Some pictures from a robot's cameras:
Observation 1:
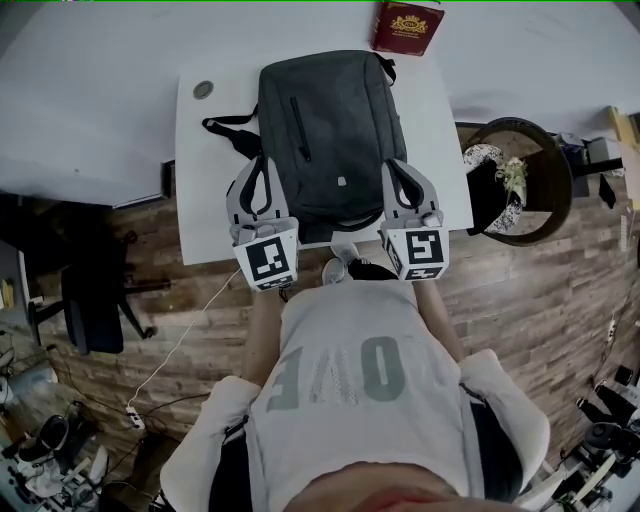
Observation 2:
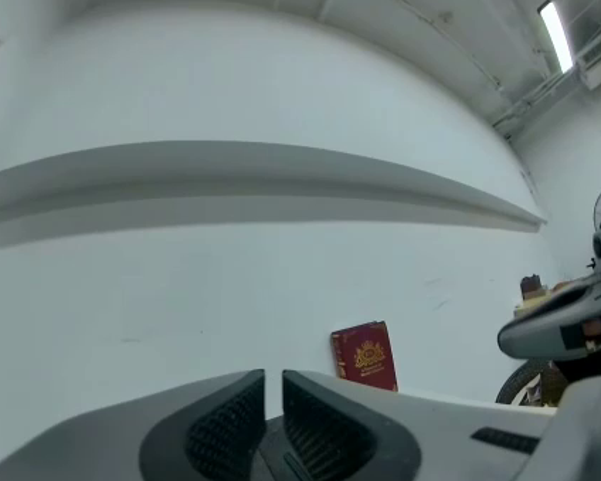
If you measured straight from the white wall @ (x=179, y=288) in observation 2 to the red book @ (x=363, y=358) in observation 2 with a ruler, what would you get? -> ~53.2 cm.
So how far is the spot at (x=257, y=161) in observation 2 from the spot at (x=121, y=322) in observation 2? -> ~56.8 cm.
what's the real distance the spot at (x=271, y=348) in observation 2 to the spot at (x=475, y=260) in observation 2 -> ~123.8 cm.
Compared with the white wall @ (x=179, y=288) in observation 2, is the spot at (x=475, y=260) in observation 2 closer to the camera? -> No.
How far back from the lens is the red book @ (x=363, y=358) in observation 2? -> ~53.9 cm.
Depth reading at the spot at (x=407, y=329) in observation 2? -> ~69.9 cm.
